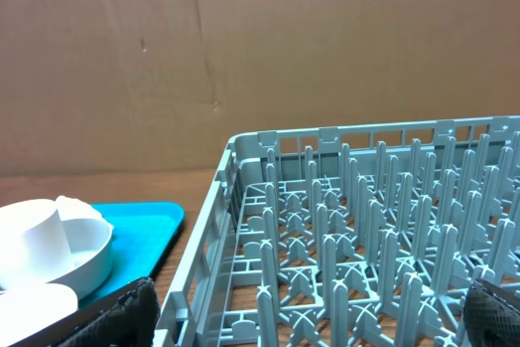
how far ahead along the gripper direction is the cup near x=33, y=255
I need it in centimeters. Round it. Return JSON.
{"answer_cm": 17}
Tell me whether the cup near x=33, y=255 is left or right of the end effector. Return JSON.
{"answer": "left"}
